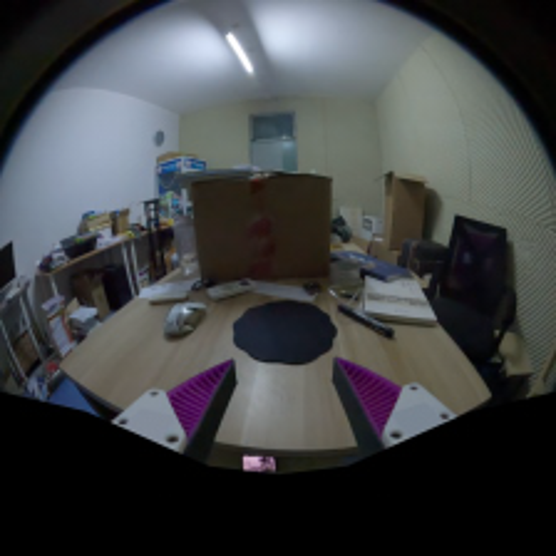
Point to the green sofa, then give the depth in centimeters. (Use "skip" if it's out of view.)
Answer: skip
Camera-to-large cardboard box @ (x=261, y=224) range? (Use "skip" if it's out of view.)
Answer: 61.5 cm
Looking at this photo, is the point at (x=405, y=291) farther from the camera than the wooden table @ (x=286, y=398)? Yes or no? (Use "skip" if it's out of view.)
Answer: Yes
